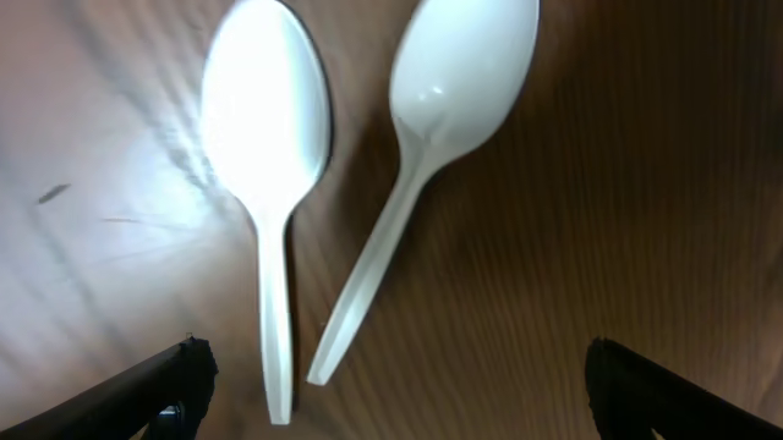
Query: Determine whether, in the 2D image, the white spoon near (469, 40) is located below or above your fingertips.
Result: In the 2D image, the white spoon near (469, 40) is above the fingertips.
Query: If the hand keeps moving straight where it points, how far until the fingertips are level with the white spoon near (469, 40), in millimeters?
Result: About 55mm.
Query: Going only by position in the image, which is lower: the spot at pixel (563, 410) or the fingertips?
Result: The spot at pixel (563, 410) is lower in the image.
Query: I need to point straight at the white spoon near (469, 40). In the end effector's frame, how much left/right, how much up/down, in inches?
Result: It's 0.9in to the right and 2.7in up in the gripper's frame.
